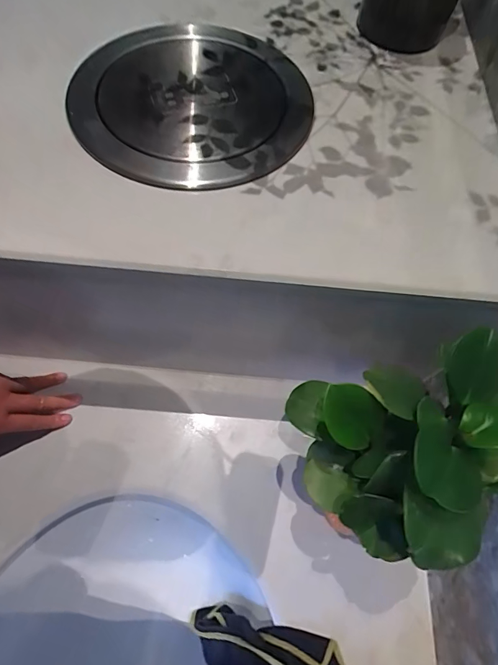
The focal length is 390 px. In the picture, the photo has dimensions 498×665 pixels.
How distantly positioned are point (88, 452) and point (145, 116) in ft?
1.228

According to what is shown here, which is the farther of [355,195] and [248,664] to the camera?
[248,664]

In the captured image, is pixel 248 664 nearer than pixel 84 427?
Yes

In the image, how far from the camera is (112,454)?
464mm

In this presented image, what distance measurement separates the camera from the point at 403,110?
38.6 centimetres

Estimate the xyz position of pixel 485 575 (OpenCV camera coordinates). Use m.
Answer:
(0.210, 0.216, 0.344)

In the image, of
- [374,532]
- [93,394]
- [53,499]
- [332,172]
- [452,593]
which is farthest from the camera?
[93,394]

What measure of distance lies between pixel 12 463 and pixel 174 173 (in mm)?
388

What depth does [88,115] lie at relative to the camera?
1.139 ft

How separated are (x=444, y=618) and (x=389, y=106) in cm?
52.5

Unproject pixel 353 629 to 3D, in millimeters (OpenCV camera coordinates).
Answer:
(110, 313, 408)

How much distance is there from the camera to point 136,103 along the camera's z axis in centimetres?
36.4

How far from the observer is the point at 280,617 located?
0.414 meters

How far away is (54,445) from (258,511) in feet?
0.849

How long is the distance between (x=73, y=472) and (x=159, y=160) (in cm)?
36.2

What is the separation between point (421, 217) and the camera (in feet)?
1.109

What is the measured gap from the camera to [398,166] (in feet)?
1.159

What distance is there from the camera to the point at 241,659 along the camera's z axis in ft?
1.316

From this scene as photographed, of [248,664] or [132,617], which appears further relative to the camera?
[132,617]

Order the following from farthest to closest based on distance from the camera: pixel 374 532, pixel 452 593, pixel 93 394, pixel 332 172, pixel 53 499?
1. pixel 93 394
2. pixel 53 499
3. pixel 452 593
4. pixel 332 172
5. pixel 374 532

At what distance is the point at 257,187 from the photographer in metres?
0.335

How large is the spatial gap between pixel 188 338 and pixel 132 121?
248 millimetres

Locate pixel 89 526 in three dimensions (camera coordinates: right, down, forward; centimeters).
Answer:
(-19.4, 23.6, 46.9)
